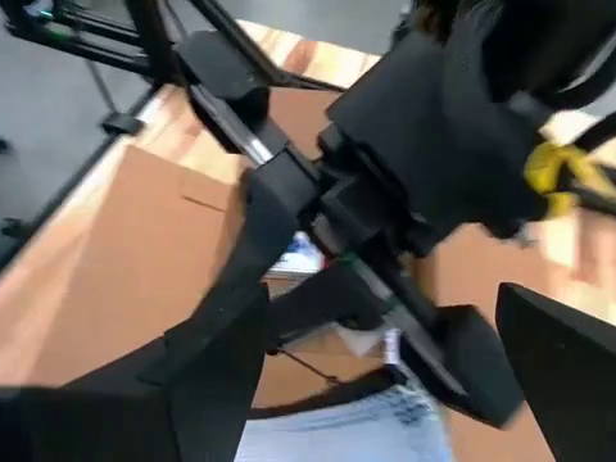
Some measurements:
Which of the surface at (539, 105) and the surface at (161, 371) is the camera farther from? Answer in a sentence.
The surface at (539, 105), it's more distant.
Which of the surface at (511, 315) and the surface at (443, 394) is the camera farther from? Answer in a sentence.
The surface at (443, 394), it's more distant.
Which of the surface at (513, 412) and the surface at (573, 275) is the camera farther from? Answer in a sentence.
The surface at (573, 275), it's more distant.
